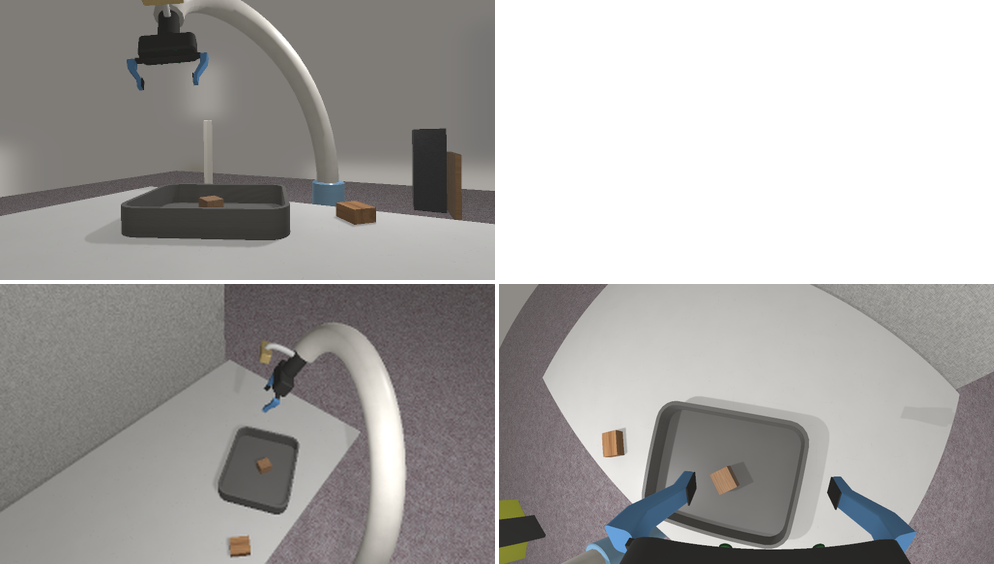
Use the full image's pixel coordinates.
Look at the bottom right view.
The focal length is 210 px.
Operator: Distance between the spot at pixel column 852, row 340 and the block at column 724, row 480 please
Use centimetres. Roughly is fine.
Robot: 38 cm
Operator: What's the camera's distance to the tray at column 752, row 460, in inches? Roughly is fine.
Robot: 15 in
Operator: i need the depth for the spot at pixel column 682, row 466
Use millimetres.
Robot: 388 mm
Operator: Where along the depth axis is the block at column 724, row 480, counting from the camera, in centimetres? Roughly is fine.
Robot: 34 cm
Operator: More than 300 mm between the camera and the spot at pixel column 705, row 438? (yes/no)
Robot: Yes
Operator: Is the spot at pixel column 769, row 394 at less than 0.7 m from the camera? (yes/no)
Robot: Yes
